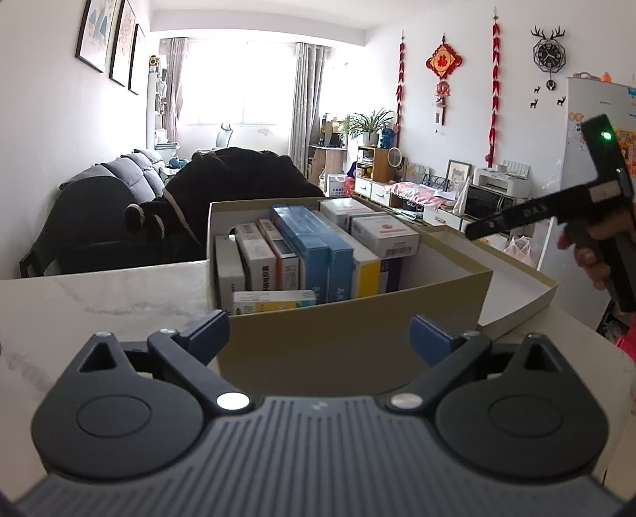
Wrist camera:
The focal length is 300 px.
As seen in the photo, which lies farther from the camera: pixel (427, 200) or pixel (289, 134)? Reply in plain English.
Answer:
Pixel (289, 134) is more distant.
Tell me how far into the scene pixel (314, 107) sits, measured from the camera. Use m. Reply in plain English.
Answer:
About 4.71 metres from the camera.
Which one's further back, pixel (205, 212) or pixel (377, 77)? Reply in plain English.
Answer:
Farther: pixel (377, 77)
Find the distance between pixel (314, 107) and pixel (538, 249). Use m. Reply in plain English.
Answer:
Roughly 4.25 metres.
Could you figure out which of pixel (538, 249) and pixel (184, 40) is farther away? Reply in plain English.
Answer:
It would be pixel (184, 40).
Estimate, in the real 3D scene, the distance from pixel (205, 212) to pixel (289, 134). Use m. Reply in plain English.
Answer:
approx 4.26 metres
